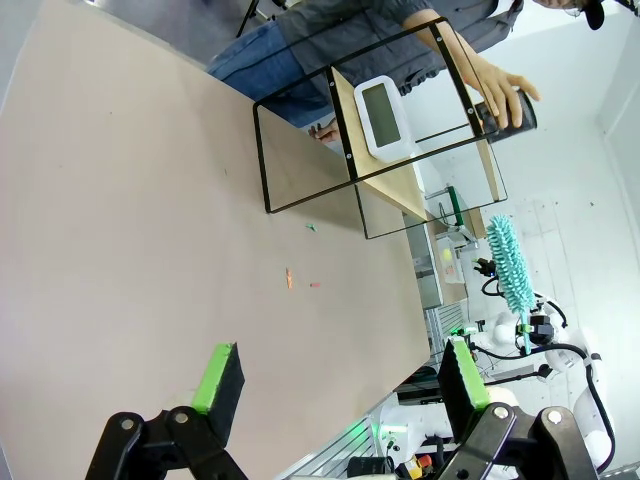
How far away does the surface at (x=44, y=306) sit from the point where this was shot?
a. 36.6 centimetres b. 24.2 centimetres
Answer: b
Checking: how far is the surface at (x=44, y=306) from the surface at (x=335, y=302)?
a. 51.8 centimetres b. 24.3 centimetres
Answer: a
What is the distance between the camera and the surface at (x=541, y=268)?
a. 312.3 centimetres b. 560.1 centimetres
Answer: a
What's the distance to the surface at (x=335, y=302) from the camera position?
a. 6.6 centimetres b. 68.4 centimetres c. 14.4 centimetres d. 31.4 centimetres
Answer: b
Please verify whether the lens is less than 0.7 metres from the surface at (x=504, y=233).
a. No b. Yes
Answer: a
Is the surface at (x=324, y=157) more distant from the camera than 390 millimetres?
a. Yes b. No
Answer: a
